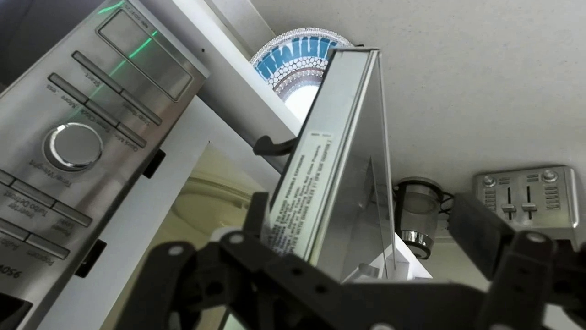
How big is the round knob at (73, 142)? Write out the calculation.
True size ≈ 2.8 cm
Edges: (73, 123), (73, 170)
Size in pixels = 170 - 123 = 47 px
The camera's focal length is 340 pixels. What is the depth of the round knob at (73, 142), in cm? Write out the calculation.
Distance from the camera = focal length × true size / size in pixels = 340 × 2.8 / 47 = 20.3 cm
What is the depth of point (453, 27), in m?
0.722
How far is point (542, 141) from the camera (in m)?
0.889
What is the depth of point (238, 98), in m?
0.331
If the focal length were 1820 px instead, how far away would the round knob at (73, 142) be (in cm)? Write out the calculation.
Distance from the camera = focal length × true size / size in pixels = 1820 × 2.8 / 47 = 108.4 cm
